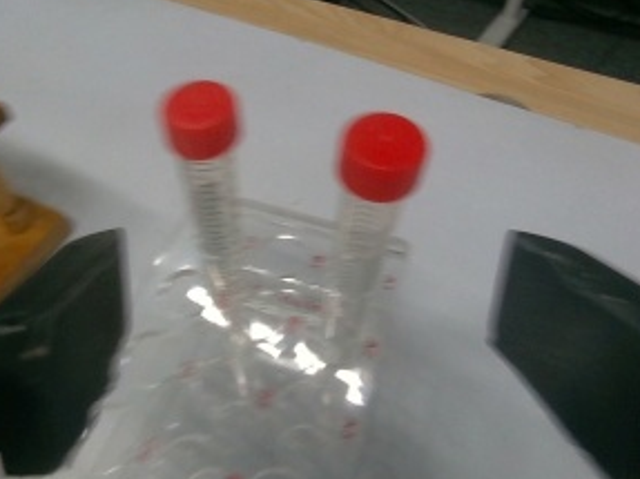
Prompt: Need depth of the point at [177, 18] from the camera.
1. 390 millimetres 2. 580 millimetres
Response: 1. 390 millimetres

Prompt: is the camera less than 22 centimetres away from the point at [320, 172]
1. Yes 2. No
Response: 2. No

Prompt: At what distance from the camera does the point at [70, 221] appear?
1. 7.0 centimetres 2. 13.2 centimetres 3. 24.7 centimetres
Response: 3. 24.7 centimetres

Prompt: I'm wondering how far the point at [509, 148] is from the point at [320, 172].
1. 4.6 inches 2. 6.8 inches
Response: 1. 4.6 inches

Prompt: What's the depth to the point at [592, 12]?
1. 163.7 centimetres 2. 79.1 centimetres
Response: 1. 163.7 centimetres

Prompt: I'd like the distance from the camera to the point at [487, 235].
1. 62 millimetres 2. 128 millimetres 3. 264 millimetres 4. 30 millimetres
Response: 3. 264 millimetres

